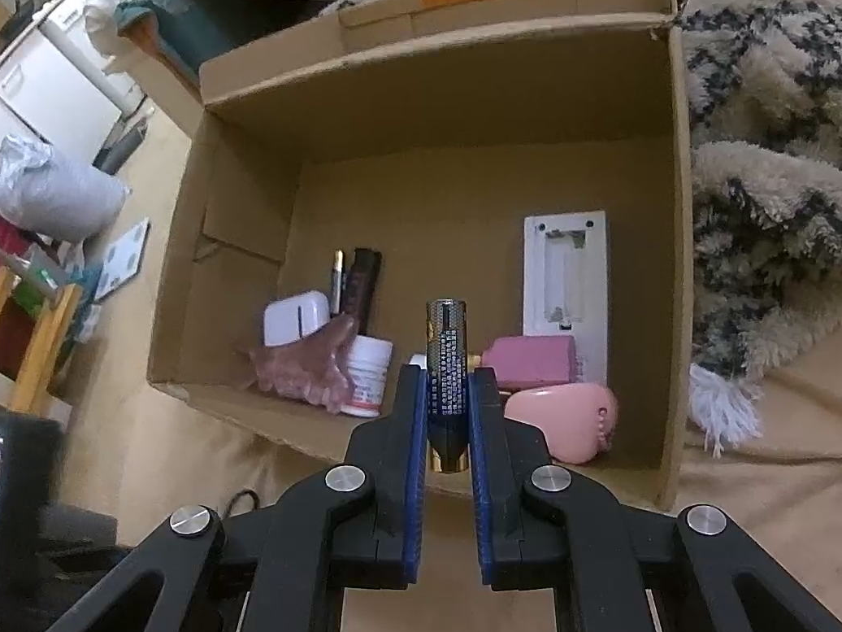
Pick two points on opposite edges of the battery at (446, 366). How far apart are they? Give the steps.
Actual size ≈ 4.4 cm
Edges: (445, 298), (450, 471)
Size in pixels = √((450 - 445)² + (471 - 298)²) = 173 px
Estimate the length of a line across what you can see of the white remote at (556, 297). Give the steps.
Actual size ≈ 4.4 cm
Edges: (523, 297), (608, 297)
Size in pixels = 608 - 523 = 85 px
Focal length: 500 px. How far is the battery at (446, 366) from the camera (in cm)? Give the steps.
Distance = focal length × actual size / size in pixels = 500 × 4.4 / 173 = 12.7 cm
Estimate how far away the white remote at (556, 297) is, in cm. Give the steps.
Distance = focal length × actual size / size in pixels = 500 × 4.4 / 85 = 25.9 cm
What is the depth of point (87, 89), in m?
2.123
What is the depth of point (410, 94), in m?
0.263
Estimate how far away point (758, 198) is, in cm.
20.3
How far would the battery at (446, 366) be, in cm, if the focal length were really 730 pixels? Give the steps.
Distance = focal length × actual size / size in pixels = 730 × 4.4 / 173 = 18.6 cm
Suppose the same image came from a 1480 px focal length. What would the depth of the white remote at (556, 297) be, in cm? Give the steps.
Distance = focal length × actual size / size in pixels = 1480 × 4.4 / 85 = 76.6 cm
